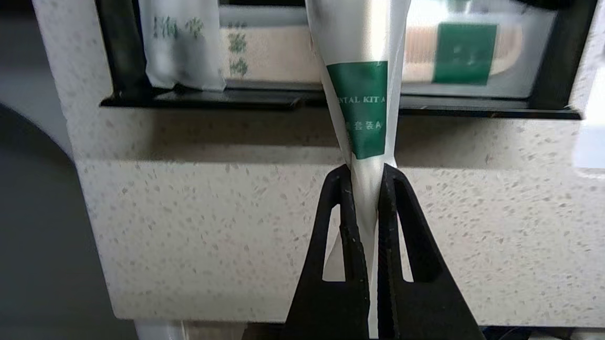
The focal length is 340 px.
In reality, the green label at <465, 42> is 3cm wide.
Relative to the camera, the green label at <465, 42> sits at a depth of 17cm.
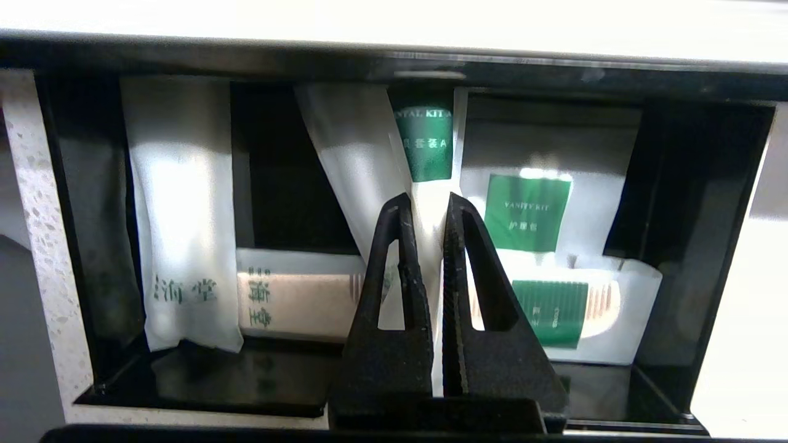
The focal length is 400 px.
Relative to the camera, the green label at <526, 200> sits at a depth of 15cm.
